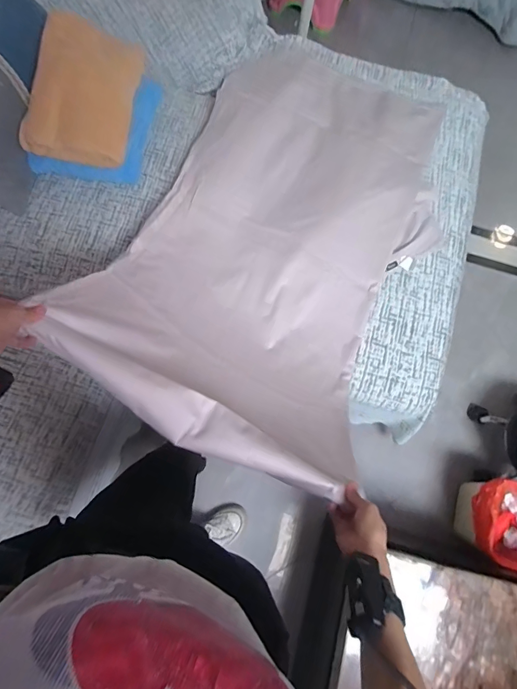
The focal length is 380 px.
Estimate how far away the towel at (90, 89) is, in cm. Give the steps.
Edges: (74, 12), (41, 156)
Actual size ≈ 35.8 cm
Size in pixels = √((74 − 41)² + (156 − 12)²) = 148 px
Depth = focal length × actual size ÷ size in pixels = 380 × 35.8 ÷ 148 = 91.9 cm
